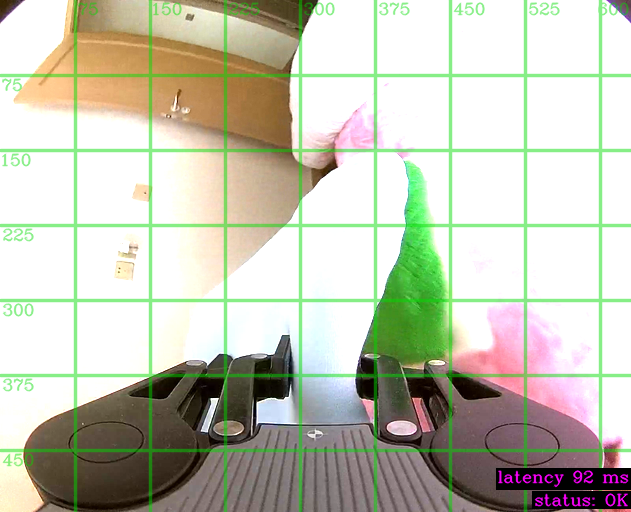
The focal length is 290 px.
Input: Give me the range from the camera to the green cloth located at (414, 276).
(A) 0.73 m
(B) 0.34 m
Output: B
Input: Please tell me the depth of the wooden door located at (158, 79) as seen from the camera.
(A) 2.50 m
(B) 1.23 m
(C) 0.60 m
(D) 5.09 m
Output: B
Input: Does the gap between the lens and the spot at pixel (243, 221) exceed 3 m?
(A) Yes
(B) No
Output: B
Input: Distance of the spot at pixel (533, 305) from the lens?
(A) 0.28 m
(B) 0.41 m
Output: A
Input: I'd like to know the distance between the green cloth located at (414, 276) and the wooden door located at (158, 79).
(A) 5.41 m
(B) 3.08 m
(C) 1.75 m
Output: C
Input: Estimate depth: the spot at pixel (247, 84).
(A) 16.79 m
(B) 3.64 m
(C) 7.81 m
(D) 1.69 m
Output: D
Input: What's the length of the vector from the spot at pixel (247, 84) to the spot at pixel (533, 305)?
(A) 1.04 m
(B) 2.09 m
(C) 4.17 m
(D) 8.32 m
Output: B
